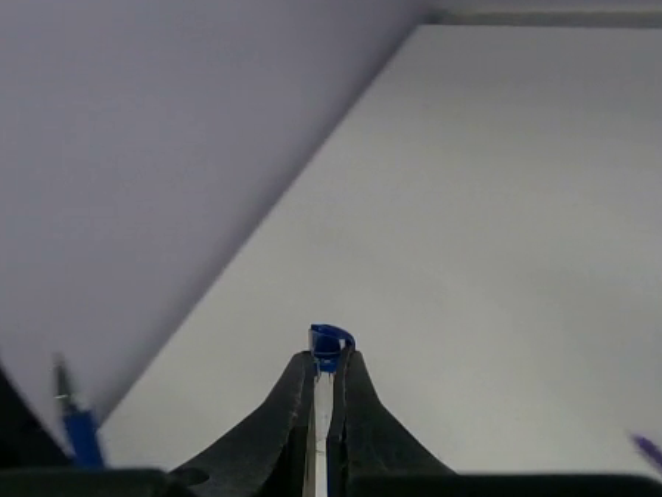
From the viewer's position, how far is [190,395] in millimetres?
637

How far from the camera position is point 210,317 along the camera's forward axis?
70.3cm

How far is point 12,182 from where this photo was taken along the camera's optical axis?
1.974 ft

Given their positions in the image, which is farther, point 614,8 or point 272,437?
point 614,8

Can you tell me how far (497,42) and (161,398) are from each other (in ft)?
1.867

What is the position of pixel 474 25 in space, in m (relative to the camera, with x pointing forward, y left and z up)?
(0.742, -0.179, 0.278)

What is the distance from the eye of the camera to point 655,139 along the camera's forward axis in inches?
19.02

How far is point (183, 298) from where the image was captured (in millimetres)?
744

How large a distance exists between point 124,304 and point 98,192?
0.455ft

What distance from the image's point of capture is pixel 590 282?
1.444 ft

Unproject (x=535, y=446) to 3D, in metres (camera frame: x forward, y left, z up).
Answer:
(0.390, -0.142, -0.137)

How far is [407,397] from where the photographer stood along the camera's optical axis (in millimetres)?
474

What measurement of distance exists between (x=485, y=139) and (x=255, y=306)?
308 mm

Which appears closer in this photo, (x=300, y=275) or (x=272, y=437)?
(x=272, y=437)

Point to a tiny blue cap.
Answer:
(332, 335)

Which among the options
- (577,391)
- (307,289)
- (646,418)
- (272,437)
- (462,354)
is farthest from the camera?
(307,289)

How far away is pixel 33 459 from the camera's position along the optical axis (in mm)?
236

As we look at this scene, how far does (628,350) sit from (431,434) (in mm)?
157
